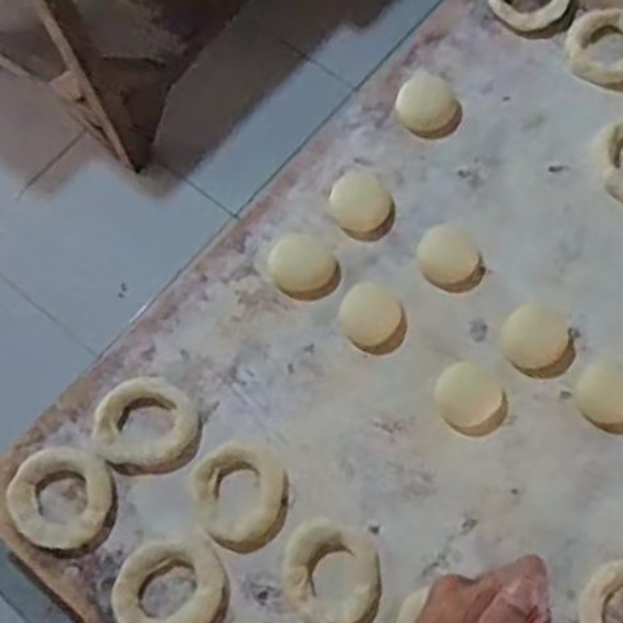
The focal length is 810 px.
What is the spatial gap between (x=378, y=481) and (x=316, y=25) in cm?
166.3

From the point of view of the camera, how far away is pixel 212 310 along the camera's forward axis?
23.22 inches

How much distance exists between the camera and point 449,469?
1.735 feet

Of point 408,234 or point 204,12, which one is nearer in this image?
point 408,234

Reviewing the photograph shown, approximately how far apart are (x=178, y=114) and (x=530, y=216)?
1.288 m

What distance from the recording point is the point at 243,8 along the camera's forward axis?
5.805ft

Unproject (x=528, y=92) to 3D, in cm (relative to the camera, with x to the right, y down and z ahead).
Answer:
(17.0, -17.0, 62.9)

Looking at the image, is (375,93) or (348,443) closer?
(348,443)

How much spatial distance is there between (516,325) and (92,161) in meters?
1.393

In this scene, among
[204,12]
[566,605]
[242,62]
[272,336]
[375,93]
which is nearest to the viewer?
[566,605]

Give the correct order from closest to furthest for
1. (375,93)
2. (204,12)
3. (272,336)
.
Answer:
(272,336), (375,93), (204,12)

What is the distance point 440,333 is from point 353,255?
87 millimetres

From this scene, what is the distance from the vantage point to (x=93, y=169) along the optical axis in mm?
1773

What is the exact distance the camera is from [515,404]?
53.9 centimetres

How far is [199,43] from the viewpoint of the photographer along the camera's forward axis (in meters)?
1.702

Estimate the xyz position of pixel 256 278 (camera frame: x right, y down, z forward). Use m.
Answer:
(-0.038, -0.023, 0.594)

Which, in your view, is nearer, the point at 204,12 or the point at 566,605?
the point at 566,605

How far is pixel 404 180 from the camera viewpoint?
1.995 feet

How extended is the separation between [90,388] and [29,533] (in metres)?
0.103

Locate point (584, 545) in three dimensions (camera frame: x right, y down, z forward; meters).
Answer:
(0.176, 0.151, 0.503)

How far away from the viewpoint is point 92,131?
175.1cm

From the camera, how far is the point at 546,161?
0.604 m

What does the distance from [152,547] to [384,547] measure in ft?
0.490
